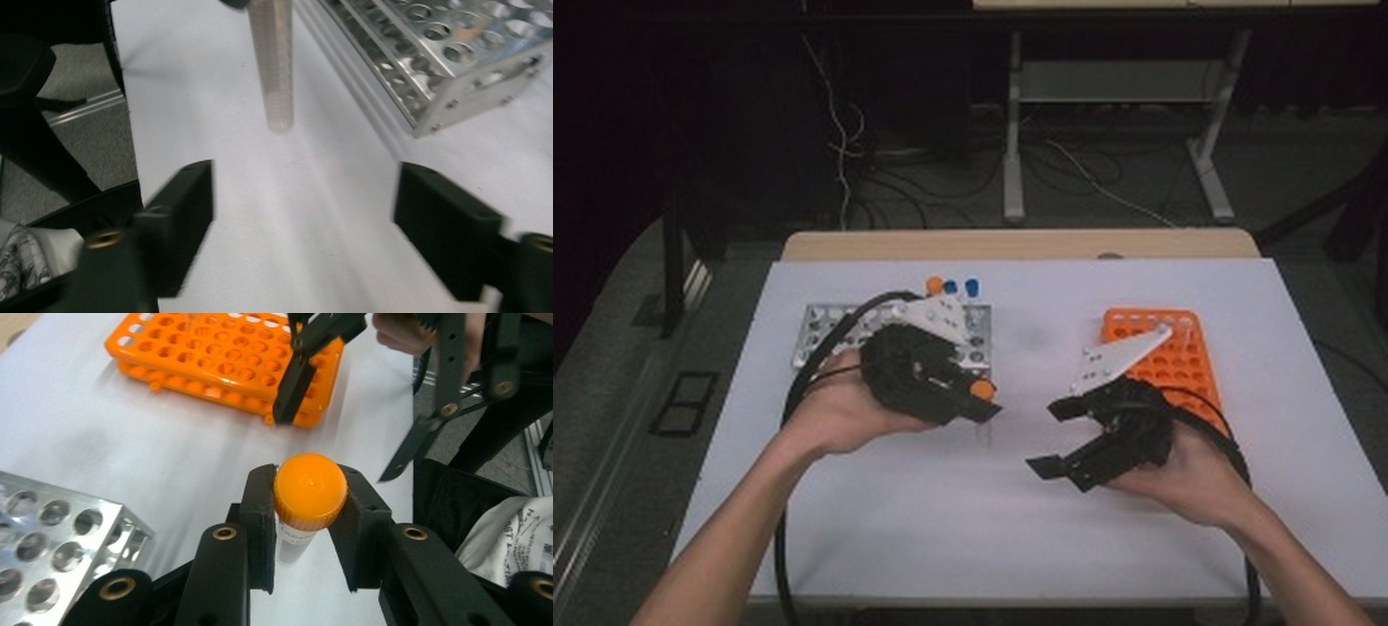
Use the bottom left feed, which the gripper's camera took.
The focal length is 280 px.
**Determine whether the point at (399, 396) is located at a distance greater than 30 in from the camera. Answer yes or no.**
No

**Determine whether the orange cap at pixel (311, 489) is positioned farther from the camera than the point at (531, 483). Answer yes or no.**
No

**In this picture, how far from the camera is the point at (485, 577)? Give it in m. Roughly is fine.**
~0.33 m

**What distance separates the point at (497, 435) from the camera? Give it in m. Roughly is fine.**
~0.48 m

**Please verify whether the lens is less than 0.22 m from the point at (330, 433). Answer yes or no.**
No

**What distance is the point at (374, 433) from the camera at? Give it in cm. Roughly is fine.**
~33 cm

